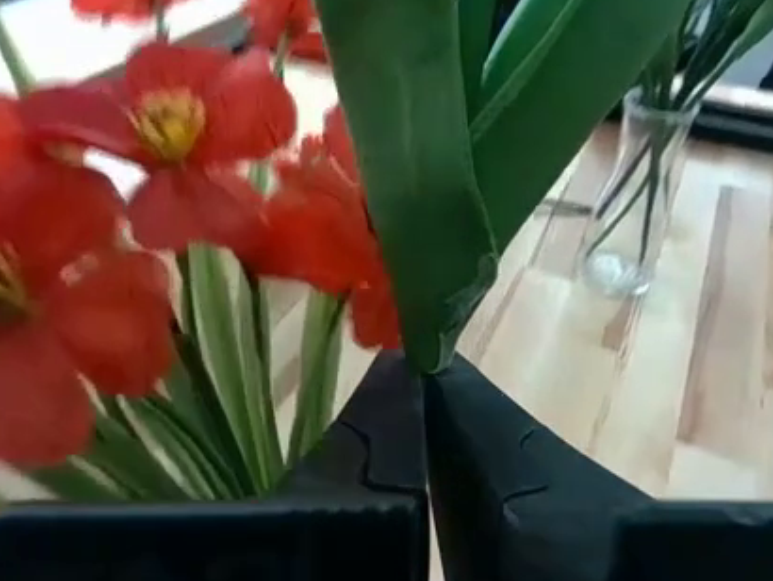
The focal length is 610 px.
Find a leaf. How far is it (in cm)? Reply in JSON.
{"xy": [419, 80], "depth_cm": 8.1}
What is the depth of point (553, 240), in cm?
51.4
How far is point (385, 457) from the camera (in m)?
0.066
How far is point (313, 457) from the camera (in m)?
0.066
